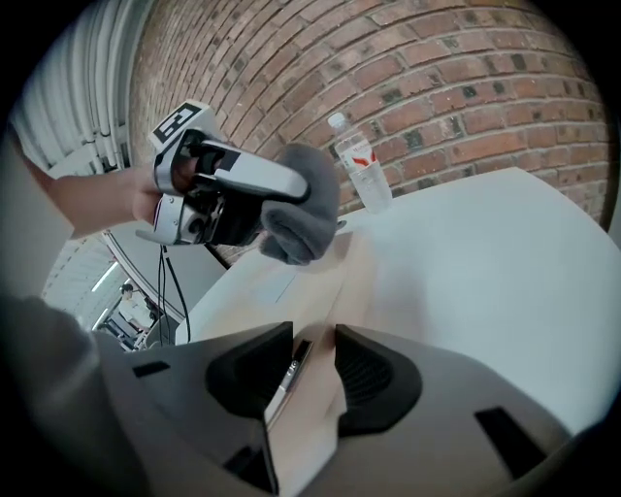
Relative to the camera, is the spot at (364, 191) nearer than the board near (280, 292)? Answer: nope
